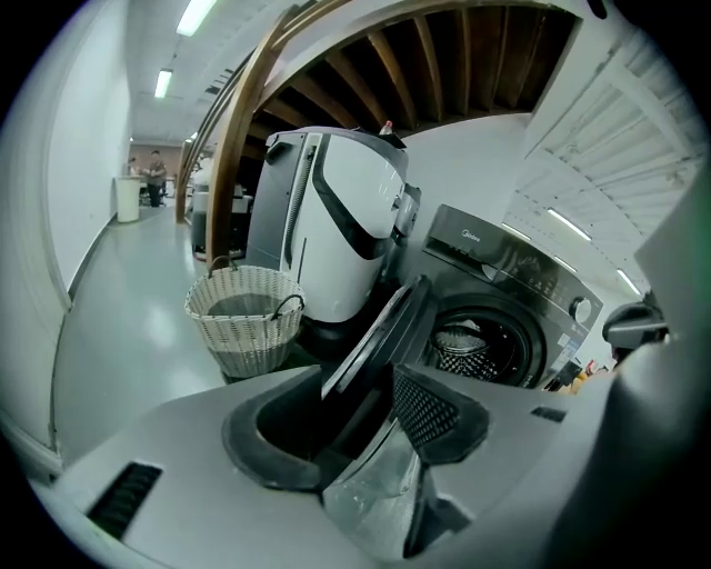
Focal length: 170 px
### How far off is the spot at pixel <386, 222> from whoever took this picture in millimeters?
724

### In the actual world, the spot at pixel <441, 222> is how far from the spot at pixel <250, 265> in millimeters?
898

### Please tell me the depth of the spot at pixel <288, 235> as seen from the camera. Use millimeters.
655

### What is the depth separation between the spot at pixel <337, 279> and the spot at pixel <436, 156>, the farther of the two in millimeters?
686

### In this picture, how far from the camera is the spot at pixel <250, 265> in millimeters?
813

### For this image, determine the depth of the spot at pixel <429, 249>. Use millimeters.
420

